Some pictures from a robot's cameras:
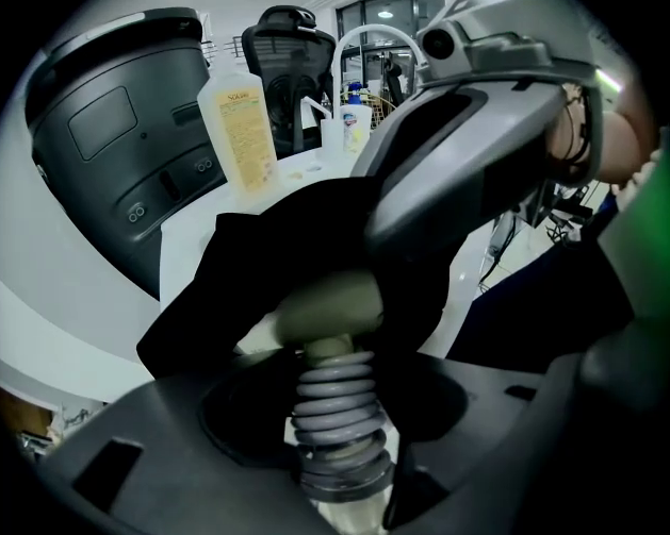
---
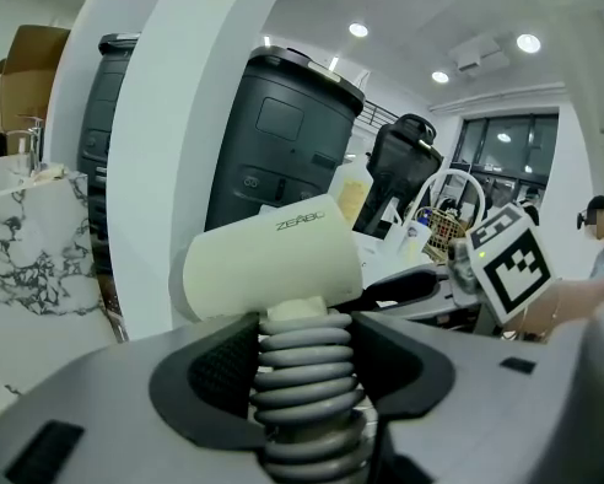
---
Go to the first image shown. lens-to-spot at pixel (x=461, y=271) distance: 15 centimeters
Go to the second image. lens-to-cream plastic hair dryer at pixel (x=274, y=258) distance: 10 centimeters
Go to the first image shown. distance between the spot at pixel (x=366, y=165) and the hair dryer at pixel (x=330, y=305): 7 centimeters
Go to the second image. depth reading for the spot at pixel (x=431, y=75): 340 centimeters
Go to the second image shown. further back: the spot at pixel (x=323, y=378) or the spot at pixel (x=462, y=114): the spot at pixel (x=462, y=114)
